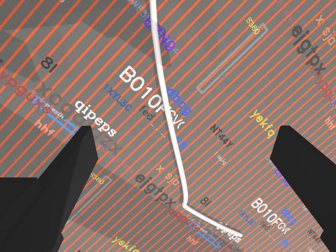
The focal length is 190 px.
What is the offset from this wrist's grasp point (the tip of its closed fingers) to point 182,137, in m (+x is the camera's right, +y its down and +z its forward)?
(0.003, 0.001, 0.067)

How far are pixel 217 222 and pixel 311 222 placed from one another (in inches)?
4.74

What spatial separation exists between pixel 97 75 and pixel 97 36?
0.028 meters

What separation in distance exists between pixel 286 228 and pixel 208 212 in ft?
0.333

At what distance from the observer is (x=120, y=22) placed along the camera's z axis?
14.2 centimetres

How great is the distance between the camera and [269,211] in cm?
21.3

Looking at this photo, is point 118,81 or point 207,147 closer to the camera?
point 118,81

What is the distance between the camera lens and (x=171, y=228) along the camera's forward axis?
0.203 metres

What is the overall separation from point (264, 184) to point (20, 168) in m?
0.234

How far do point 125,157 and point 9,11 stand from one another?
0.136 meters

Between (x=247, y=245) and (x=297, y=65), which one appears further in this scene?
(x=247, y=245)

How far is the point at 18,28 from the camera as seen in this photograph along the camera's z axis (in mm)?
136

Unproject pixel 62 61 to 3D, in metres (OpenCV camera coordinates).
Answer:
(-0.080, -0.049, 0.145)

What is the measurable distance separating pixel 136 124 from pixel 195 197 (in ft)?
0.323

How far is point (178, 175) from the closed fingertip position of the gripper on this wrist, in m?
0.087

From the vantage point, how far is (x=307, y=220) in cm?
22.4

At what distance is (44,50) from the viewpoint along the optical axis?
14.1cm

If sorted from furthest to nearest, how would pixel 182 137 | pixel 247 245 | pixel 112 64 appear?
pixel 247 245, pixel 182 137, pixel 112 64

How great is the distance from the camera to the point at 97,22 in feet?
0.461

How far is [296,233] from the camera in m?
0.228

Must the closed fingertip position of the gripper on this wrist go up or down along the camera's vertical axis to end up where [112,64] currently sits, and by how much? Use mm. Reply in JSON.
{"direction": "up", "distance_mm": 59}

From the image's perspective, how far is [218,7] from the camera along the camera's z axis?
0.484 ft

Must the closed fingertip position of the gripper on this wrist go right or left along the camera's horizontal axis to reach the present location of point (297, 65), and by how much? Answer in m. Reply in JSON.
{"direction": "right", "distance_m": 0.105}

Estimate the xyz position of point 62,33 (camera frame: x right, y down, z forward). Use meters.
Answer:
(-0.078, -0.068, 0.140)

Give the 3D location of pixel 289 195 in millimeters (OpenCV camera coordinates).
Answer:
(134, 76, 210)

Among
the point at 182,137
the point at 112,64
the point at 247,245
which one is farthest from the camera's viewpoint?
the point at 247,245

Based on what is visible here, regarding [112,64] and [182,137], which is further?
[182,137]
